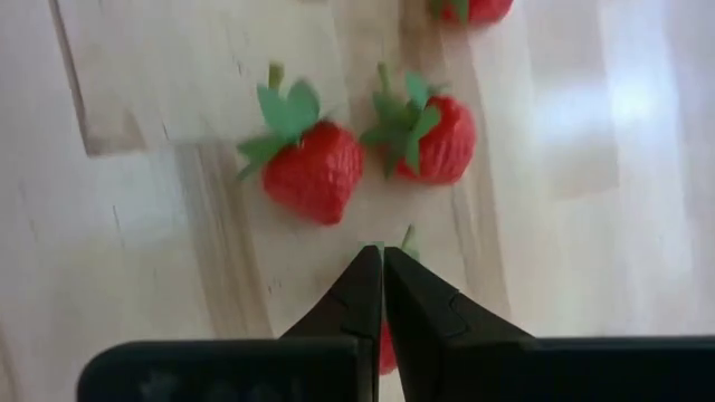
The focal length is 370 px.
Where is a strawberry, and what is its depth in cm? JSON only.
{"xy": [422, 134], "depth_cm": 11.5}
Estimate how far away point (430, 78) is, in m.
0.147
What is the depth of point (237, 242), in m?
0.127
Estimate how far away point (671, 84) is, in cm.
18.7
